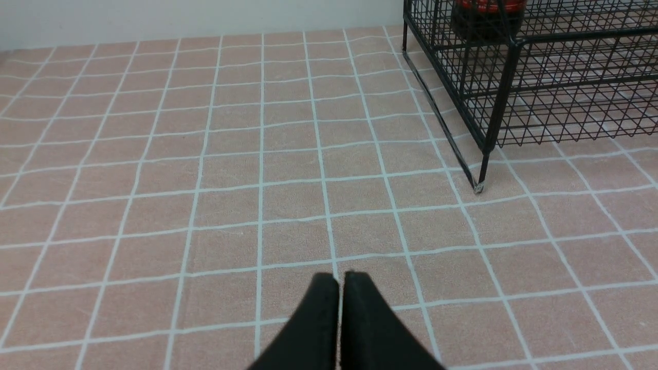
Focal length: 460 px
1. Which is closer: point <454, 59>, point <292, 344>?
point <292, 344>
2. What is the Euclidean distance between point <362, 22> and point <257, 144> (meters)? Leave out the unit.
0.297
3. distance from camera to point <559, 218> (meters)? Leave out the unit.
0.373
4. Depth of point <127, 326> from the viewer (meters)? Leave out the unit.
0.310
